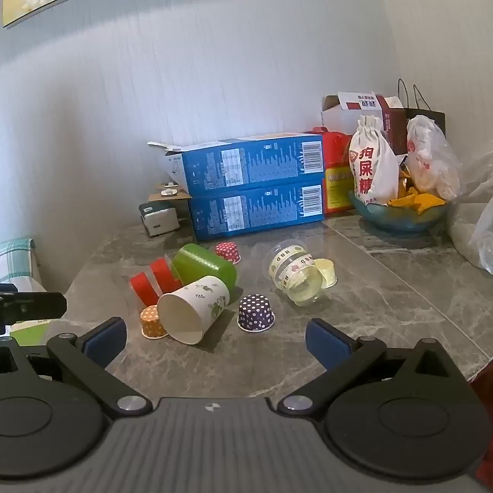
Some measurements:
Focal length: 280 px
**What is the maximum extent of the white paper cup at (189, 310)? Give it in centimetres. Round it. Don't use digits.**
ten centimetres

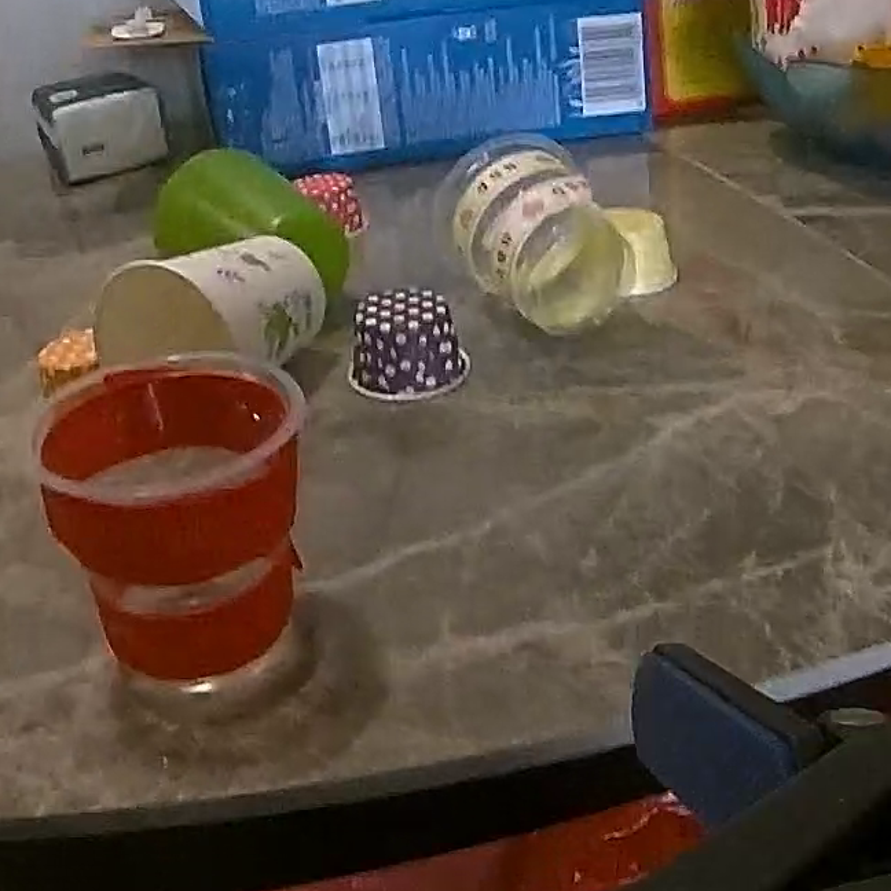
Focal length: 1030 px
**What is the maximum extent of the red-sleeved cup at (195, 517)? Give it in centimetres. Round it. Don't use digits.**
nine centimetres

